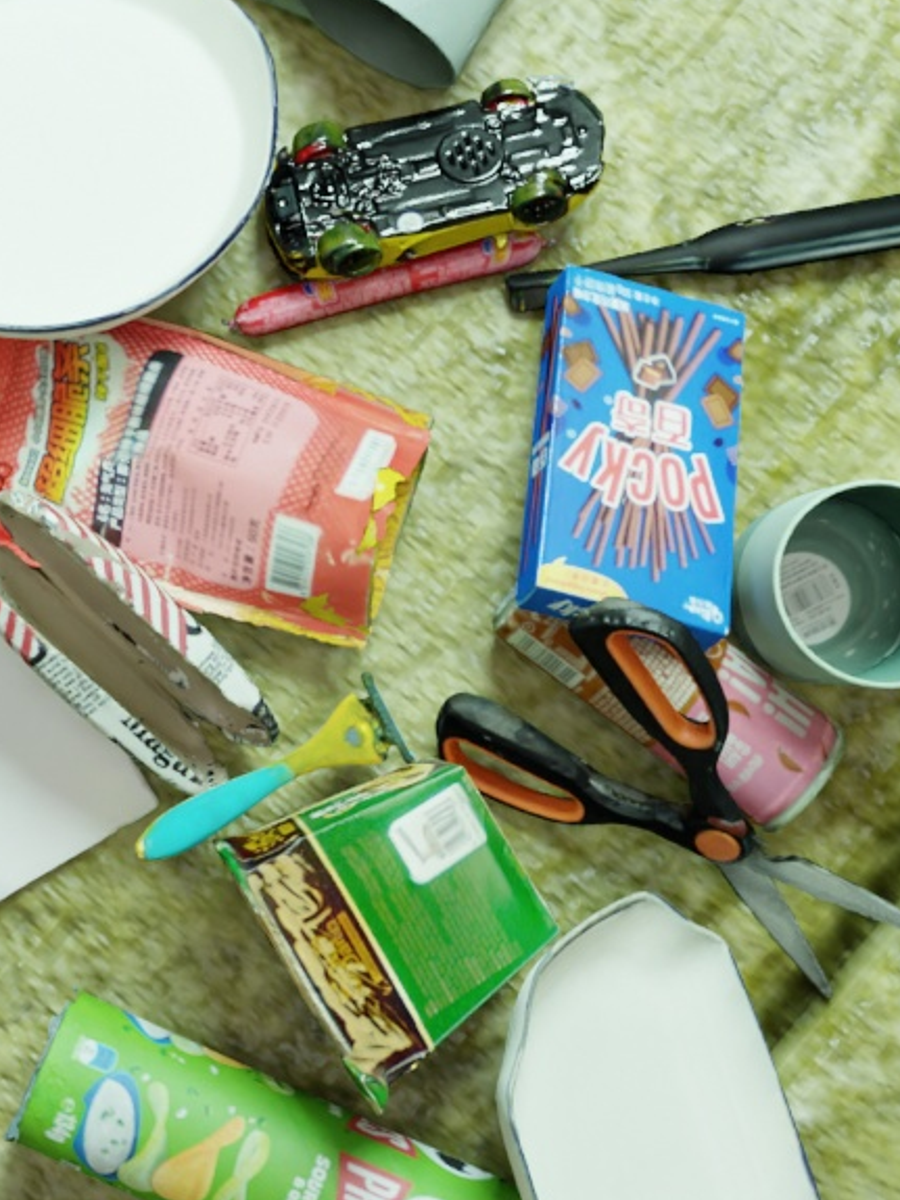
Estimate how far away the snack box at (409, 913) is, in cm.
79.3
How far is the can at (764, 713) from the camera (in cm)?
82.1
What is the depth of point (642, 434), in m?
0.800
